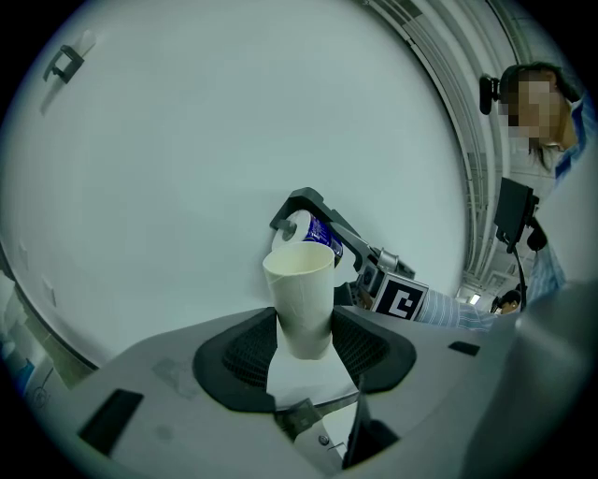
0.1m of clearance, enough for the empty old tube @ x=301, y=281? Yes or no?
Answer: yes
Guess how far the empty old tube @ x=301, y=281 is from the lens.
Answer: Approximately 85mm.
